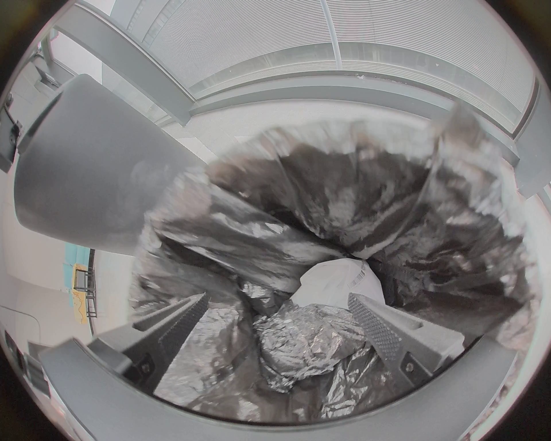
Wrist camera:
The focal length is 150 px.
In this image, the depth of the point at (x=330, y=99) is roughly 0.347 m.
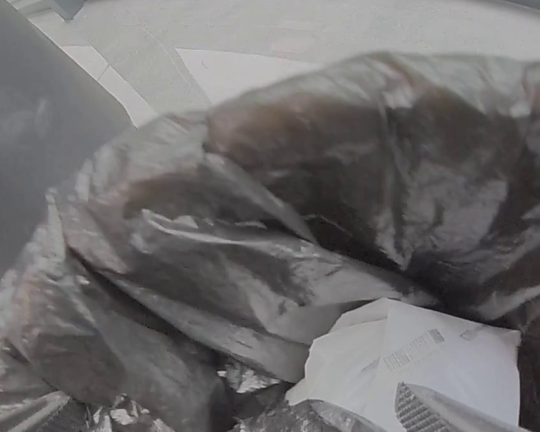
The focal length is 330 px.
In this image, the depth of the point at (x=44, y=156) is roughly 0.242 m.
